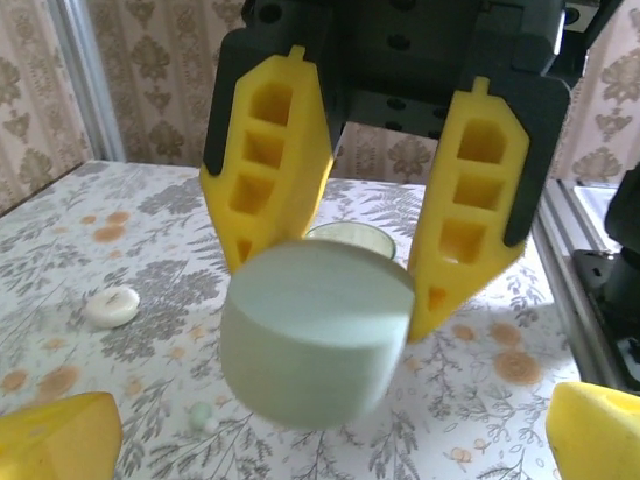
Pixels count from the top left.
**Question:** Judge whether the surface at (x=236, y=93) lies more than 9 inches away from the camera. (Y/N)
**Answer:** N.

**Question:** Range to the tiny pale earbud at (x=201, y=417), in inches?
**Answer:** 13.6 inches.

**Question:** In terms of distance from the camera, by what margin does the surface at (x=146, y=301) exceed the surface at (x=218, y=96), in inches?
**Answer:** 14.0 inches.

